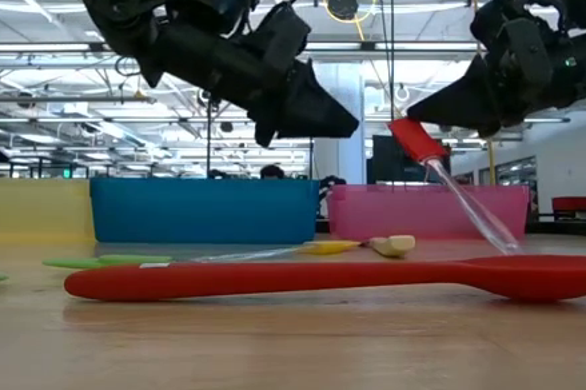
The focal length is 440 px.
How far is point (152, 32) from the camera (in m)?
0.434
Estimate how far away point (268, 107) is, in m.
0.434
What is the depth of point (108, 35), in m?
0.405
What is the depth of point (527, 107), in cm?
37.8
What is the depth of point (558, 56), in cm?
36.7
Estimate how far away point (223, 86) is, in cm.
41.7
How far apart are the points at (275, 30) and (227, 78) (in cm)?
8.3
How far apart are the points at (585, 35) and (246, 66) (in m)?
0.298
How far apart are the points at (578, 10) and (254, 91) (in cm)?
29.5
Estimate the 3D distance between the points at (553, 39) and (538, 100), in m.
0.055
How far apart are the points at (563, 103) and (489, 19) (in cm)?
10.1
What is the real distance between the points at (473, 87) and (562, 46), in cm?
7.8
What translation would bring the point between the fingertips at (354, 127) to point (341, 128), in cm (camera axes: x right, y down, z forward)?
-1.2, 0.1, 0.8
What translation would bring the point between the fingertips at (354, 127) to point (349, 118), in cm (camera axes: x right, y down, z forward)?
-0.7, -0.8, -1.4
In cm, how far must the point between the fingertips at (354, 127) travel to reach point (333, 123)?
2.9
